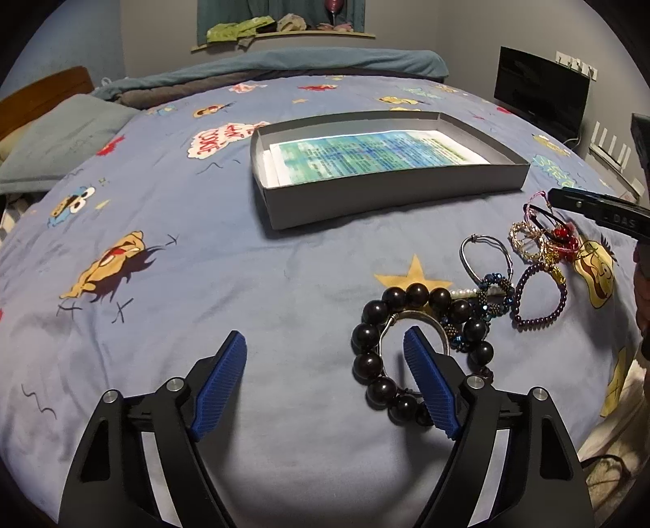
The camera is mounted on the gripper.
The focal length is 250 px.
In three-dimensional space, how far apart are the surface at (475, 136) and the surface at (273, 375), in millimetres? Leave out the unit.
373
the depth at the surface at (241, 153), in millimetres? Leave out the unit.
291
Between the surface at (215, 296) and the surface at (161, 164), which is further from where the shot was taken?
surface at (161, 164)
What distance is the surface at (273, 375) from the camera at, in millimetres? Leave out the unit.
115
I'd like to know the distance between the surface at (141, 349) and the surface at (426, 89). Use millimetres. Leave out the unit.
1053
